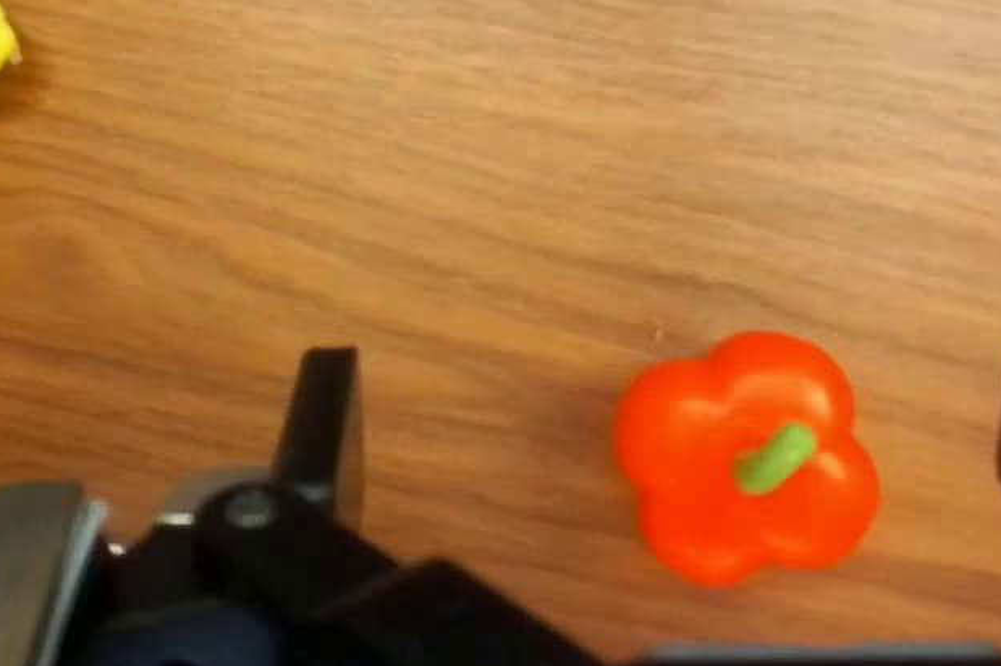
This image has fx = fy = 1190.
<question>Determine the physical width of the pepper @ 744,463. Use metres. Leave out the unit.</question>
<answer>0.047</answer>
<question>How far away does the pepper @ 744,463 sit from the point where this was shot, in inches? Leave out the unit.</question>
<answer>9.8</answer>
